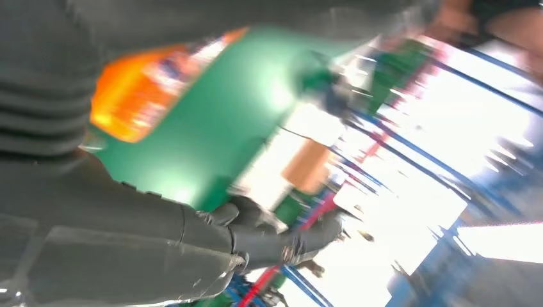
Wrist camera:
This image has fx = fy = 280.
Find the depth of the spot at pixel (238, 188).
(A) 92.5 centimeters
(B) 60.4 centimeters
(A) 92.5 centimeters
